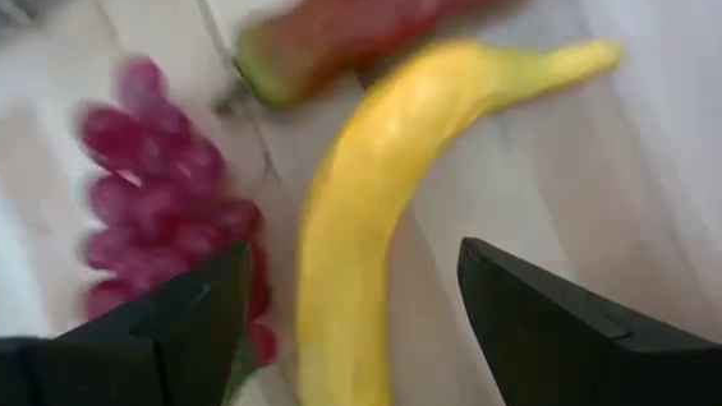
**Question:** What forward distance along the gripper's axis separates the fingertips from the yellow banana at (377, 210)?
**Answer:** It's 2.7 cm.

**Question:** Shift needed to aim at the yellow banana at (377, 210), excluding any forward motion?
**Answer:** Shift 0.8 cm right and 0.3 cm up.

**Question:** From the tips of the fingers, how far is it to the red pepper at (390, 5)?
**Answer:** The red pepper at (390, 5) is 7.9 cm away.

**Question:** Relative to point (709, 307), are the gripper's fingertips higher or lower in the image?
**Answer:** In the image, the gripper's fingertips appear higher than point (709, 307).

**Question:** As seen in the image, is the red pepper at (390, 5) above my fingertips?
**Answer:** Yes.

